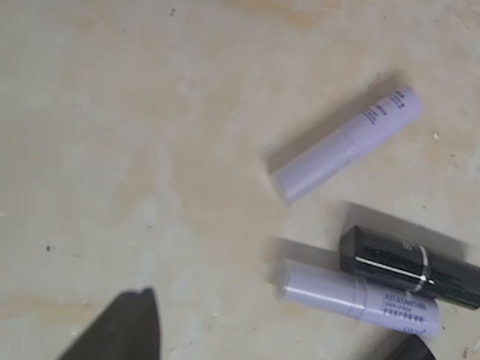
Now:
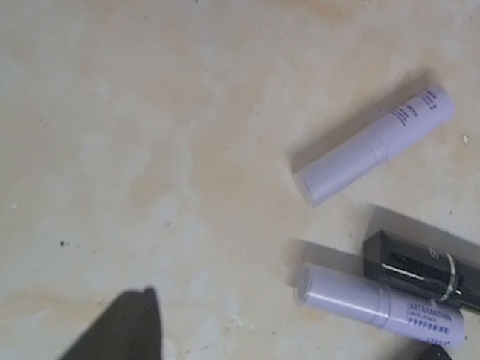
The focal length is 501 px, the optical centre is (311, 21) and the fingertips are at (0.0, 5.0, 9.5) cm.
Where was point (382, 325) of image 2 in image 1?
[359, 316]
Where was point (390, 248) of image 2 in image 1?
[363, 241]
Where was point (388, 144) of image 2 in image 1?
[359, 143]
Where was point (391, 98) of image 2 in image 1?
[362, 99]
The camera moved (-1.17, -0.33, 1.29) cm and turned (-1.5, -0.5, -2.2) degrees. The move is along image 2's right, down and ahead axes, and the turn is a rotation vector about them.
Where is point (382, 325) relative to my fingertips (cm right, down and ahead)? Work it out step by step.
Match in image 1: (359, 316)
Lens distortion: small
With the camera's turn undone = (359, 316) rotated by (1.5, 0.5, 2.2) degrees = (352, 300)
Parallax in x = 352 - 382 = -30 px
Pixels from centre = 352 - 311 = 41 px
Depth = (focal length * move right - pixels from centre * move ahead) / parallax = (501 * (-1.17) - 41 * 1.29) / (-30) = (-586.17 - 52.89) / (-30) = -639.06 / (-30) = 21.3 cm
Right of the camera: about 3.0 cm
Down from the camera: about 12.1 cm
From the fingertips = (right, down, depth) - fingertips = (3.0, 12.1, 21.3) - (0.0, 5.0, 9.5) = (3.0, 7.1, 11.8) cm
Is that point where the fingertips would close? no
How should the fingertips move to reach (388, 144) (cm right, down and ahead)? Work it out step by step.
Match in image 1: (359, 143)
Lens distortion: small
With the camera's turn undone = (359, 143) rotated by (1.5, 0.5, 2.2) degrees = (359, 131)
Parallax in x = 359 - 388 = -29 px
Pixels from centre = 359 - 311 = 48 px
Depth = (focal length * move right - pixels from centre * move ahead) / parallax = (501 * (-1.17) - 48 * 1.29) / (-29) = (-586.17 - 61.92) / (-29) = -648.09 / (-29) = 22.3 cm
Right of the camera: about 3.4 cm
Down from the camera: about 5.1 cm
From the fingertips = (right, down, depth) - fingertips = (3.4, 5.1, 22.3) - (0.0, 5.0, 9.5) = (3.4, 0.1, 12.8) cm
Is that point where the fingertips would close? no
